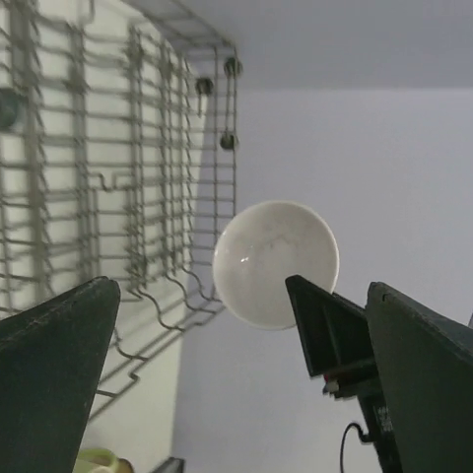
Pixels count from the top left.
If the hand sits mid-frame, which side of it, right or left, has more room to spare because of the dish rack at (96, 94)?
Right.
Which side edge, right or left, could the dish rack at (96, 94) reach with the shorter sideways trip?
Left.
